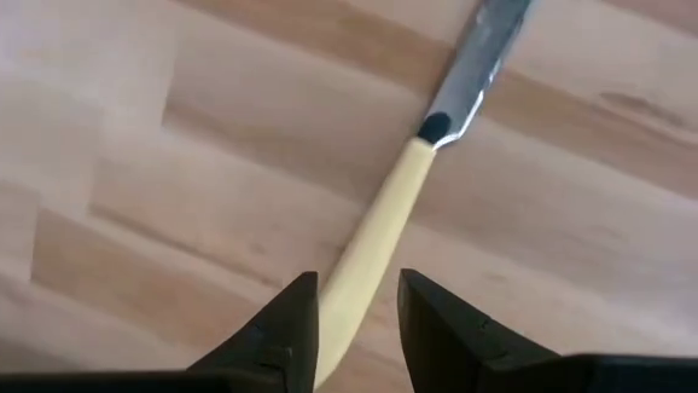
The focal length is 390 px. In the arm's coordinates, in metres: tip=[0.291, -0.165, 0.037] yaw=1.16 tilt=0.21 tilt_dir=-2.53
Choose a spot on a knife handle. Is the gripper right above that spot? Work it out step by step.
Knife handle: at (350, 288)
Where the gripper would land: (366, 233)
Offset right in the image ≈ -0.006 m
Offset up in the image ≈ -0.021 m
Image right, in the arm's axes = (cos(yaw), sin(yaw)) = (cos(1.16), sin(1.16)) = (0.399, 0.917)
Image up, in the arm's axes = (-sin(yaw), cos(yaw)) = (-0.917, 0.399)
Move = offset right × image right + offset up × image up = -0.006 × (0.399, 0.917) + (-0.021) × (-0.917, 0.399) = (0.017, -0.014) m
Goal = tip + move = (0.291, -0.165) + (0.017, -0.014) = (0.308, -0.179) m
Distance to move = √(0.017² + (-0.014)²) = 0.022 m
Lined up (within 0.02 m)? 0.022 ≥ 0.02, so no
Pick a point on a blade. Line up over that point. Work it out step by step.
Blade: at (476, 58)
Where the gripper would land: (366, 233)
Offset right in the image ≈ 0.037 m
Offset up in the image ≈ 0.066 m
Image right, in the arm's axes = (cos(yaw), sin(yaw)) = (cos(1.16), sin(1.16)) = (0.399, 0.917)
Image up, in the arm's axes = (-sin(yaw), cos(yaw)) = (-0.917, 0.399)
Move = offset right × image right + offset up × image up = 0.037 × (0.399, 0.917) + 0.066 × (-0.917, 0.399) = (-0.046, 0.060) m
Goal = tip + move = (0.291, -0.165) + (-0.046, 0.060) = (0.245, -0.105) m
Distance to move = √((-0.046)² + 0.060²) = 0.076 m
Lined up already (within 0.02 m)? 0.076 ≥ 0.02, so no
